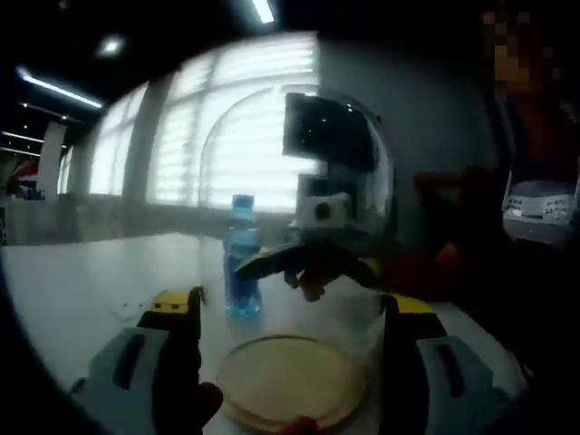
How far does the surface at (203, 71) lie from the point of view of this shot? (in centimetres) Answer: 152.4 cm
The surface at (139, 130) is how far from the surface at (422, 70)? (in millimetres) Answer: 3269 mm
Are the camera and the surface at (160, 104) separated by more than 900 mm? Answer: yes
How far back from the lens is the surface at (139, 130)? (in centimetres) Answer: 172.9 cm
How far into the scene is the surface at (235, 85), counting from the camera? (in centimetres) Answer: 143.4 cm
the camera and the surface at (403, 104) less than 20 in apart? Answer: no
